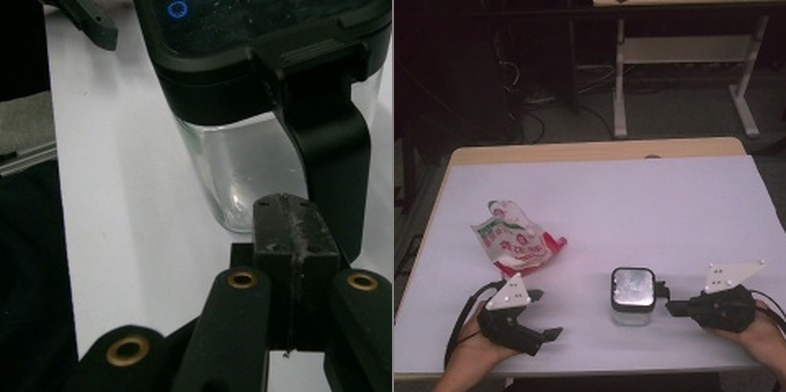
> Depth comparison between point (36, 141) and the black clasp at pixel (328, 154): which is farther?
point (36, 141)
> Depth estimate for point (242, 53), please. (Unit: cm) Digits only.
9.3
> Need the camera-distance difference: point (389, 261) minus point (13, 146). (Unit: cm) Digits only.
-126.8
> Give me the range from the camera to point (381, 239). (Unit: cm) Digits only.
14.0
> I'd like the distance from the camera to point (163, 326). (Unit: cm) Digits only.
14.3
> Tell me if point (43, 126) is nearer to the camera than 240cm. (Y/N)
Y.
